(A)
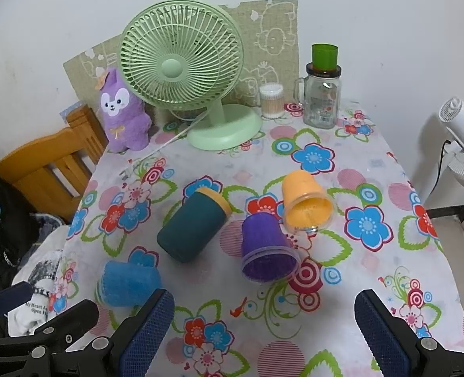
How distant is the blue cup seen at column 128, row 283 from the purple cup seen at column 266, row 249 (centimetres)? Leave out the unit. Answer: 18.6
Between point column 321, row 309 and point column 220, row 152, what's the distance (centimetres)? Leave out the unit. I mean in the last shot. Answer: 36.4
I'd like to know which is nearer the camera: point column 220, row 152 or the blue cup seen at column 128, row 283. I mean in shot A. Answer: blue cup seen at column 128, row 283
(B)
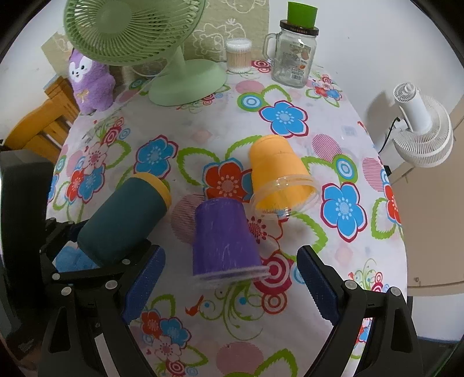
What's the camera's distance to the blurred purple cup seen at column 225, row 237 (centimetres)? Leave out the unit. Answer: 14.6
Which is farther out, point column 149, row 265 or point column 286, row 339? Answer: point column 286, row 339
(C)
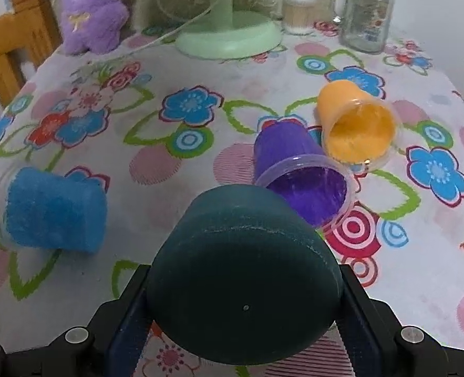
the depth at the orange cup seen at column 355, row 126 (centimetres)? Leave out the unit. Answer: 30.6
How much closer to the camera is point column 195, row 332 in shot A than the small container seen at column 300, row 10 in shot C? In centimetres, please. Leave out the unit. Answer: 19.2
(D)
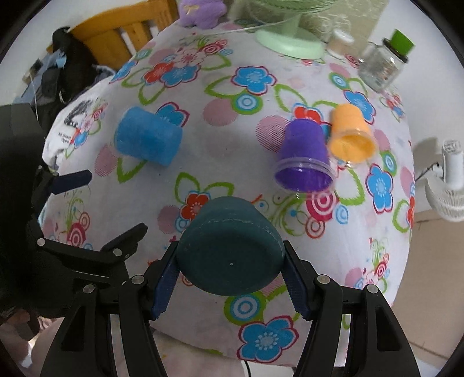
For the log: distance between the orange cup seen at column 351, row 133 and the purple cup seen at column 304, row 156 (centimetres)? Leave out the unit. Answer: 8.7
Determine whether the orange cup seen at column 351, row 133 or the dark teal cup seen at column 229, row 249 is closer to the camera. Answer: dark teal cup
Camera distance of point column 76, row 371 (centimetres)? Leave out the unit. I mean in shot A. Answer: 5.1
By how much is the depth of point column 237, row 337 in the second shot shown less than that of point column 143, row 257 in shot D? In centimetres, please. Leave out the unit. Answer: 4.7
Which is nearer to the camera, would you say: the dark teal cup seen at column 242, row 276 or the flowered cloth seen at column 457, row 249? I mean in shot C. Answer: dark teal cup
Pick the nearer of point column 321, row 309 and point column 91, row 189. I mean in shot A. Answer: point column 321, row 309
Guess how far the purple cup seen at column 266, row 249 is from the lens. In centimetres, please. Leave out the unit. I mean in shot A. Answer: 26.3
